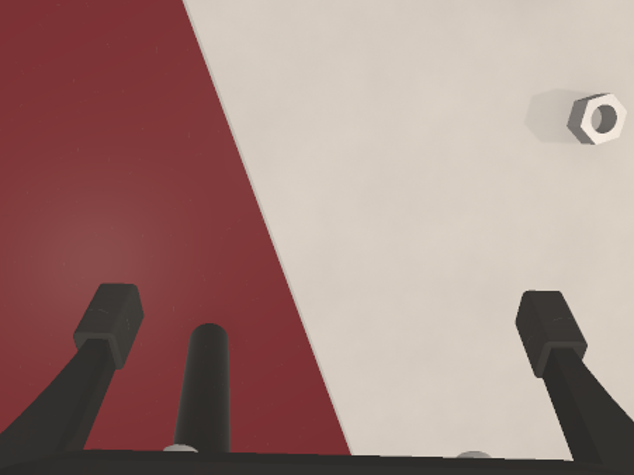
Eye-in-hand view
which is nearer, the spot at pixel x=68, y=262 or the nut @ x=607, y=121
The closer one is the nut @ x=607, y=121.
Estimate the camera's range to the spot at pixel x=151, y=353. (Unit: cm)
It's roughly 129.2cm from the lens.
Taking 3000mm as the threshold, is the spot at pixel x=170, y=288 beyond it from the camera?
No
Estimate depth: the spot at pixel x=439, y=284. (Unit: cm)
Depth: 42.3cm.
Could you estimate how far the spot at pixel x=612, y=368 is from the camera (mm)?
About 463mm from the camera.
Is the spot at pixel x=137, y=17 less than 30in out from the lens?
No
